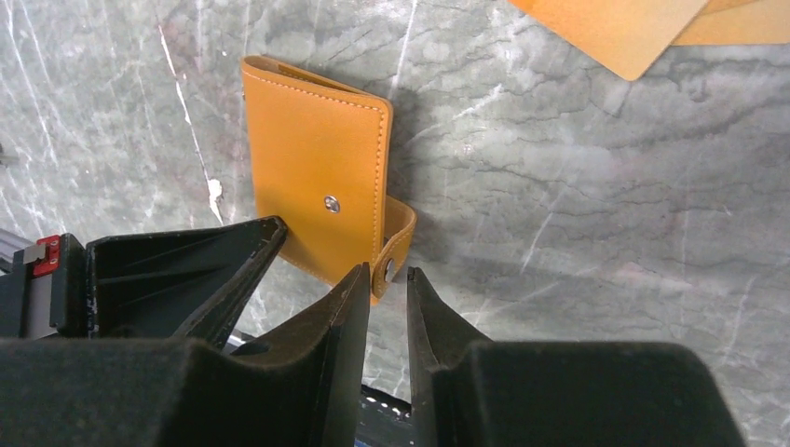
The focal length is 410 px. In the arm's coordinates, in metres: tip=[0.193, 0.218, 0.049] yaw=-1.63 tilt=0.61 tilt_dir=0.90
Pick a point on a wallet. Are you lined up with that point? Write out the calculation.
Wallet: at (320, 123)
Going straight down, the gripper lands at: (434, 224)
Gap right in the picture ≈ -0.043 m
Gap up in the picture ≈ 0.044 m
Picture right, in the arm's axes = (cos(yaw), sin(yaw)) = (cos(-1.63), sin(-1.63)) = (-0.059, -0.998)
Picture up, in the arm's axes = (-sin(yaw), cos(yaw)) = (0.998, -0.059)
Move = gap right · picture right + gap up · picture up = -0.043 · (-0.059, -0.998) + 0.044 · (0.998, -0.059) = (0.046, 0.040) m
Target = tip + move = (0.193, 0.218) + (0.046, 0.040) = (0.239, 0.258) m
Distance to move = √(0.046² + 0.040²) = 0.061 m
Lined up (within 0.02 m)? 0.061 ≥ 0.02, so no
